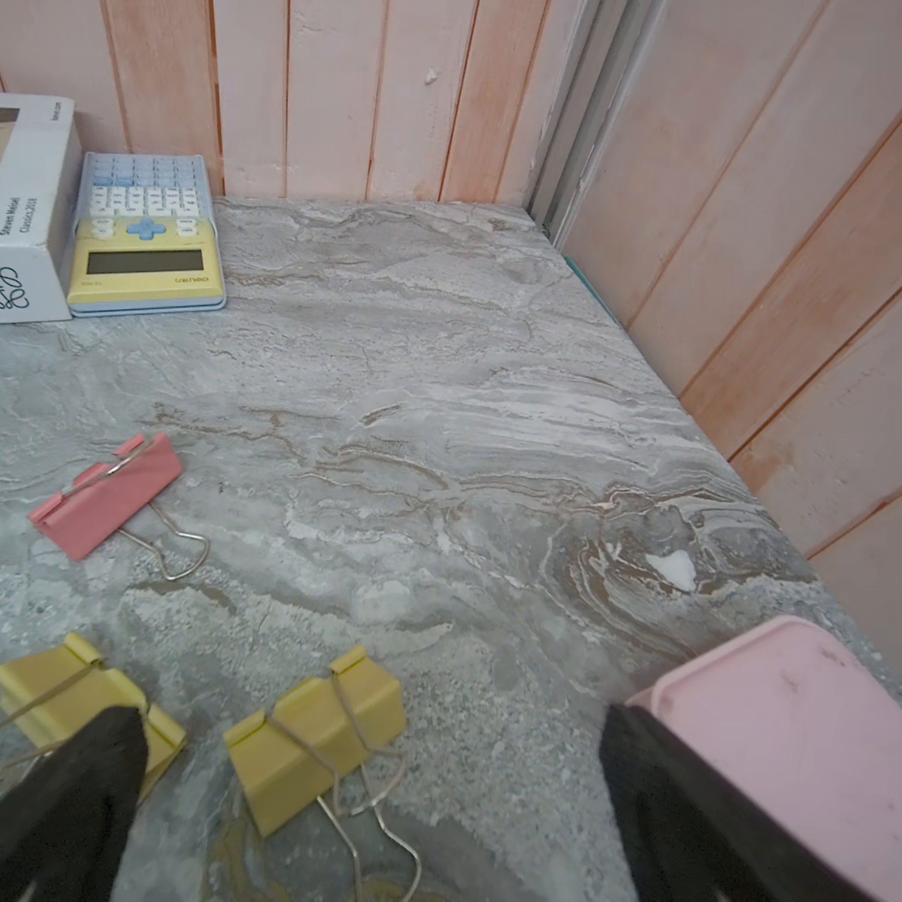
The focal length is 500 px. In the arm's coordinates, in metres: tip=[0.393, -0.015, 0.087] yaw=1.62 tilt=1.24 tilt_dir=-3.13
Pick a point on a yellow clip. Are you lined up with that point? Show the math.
Yellow clip: pixel (316, 734)
Spot straight below the gripper: (350, 819)
Offset right in the picture ≈ -0.012 m
Offset up in the picture ≈ 0.016 m
Picture right, in the arm's axes = (cos(yaw), sin(yaw)) = (cos(1.62), sin(1.62)) = (-0.049, 0.999)
Picture up, in the arm's axes = (-sin(yaw), cos(yaw)) = (-0.999, -0.049)
Move = offset right * picture right + offset up * picture up = -0.012 * (-0.049, 0.999) + 0.016 * (-0.999, -0.049) = (-0.015, -0.013) m
Target = tip + move = (0.393, -0.015) + (-0.015, -0.013) = (0.378, -0.028) m
Distance to move = sqrt((-0.015)^2 + (-0.013)^2) = 0.01985 m
Lined up (within 0.02 m)? 0.01985 < 0.02, so yes
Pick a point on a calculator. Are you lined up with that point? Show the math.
Calculator: pixel (145, 234)
Spot straight below the gripper: (350, 819)
Offset right in the picture ≈ -0.135 m
Offset up in the picture ≈ 0.260 m
Picture right, in the arm's axes = (cos(yaw), sin(yaw)) = (cos(1.62), sin(1.62)) = (-0.049, 0.999)
Picture up, in the arm's axes = (-sin(yaw), cos(yaw)) = (-0.999, -0.049)
Move = offset right * picture right + offset up * picture up = -0.135 * (-0.049, 0.999) + 0.260 * (-0.999, -0.049) = (-0.253, -0.148) m
Target = tip + move = (0.393, -0.015) + (-0.253, -0.148) = (0.140, -0.163) m
Distance to move = sqrt((-0.253)^2 + (-0.148)^2) = 0.293 m
Lined up (within 0.02 m)? 0.293 >= 0.02, so no
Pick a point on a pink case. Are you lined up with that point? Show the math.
Pink case: pixel (816, 750)
Spot straight below the gripper: (350, 819)
Offset right in the picture ≈ 0.140 m
Offset up in the picture ≈ 0.016 m
Picture right, in the arm's axes = (cos(yaw), sin(yaw)) = (cos(1.62), sin(1.62)) = (-0.049, 0.999)
Picture up, in the arm's axes = (-sin(yaw), cos(yaw)) = (-0.999, -0.049)
Move = offset right * picture right + offset up * picture up = 0.140 * (-0.049, 0.999) + 0.016 * (-0.999, -0.049) = (-0.023, 0.139) m
Target = tip + move = (0.393, -0.015) + (-0.023, 0.139) = (0.370, 0.124) m
Distance to move = sqrt((-0.023)^2 + 0.139^2) = 0.141 m
Lined up (within 0.02 m)? 0.141 >= 0.02, so no
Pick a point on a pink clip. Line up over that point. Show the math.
Pink clip: pixel (110, 504)
Spot straight below the gripper: (350, 819)
Offset right in the picture ≈ -0.097 m
Offset up in the picture ≈ 0.088 m
Picture right, in the arm's axes = (cos(yaw), sin(yaw)) = (cos(1.62), sin(1.62)) = (-0.049, 0.999)
Picture up, in the arm's axes = (-sin(yaw), cos(yaw)) = (-0.999, -0.049)
Move = offset right * picture right + offset up * picture up = -0.097 * (-0.049, 0.999) + 0.088 * (-0.999, -0.049) = (-0.083, -0.101) m
Target = tip + move = (0.393, -0.015) + (-0.083, -0.101) = (0.310, -0.116) m
Distance to move = sqrt((-0.083)^2 + (-0.101)^2) = 0.131 m
Lined up before moving (within 0.02 m)? 0.131 >= 0.02, so no
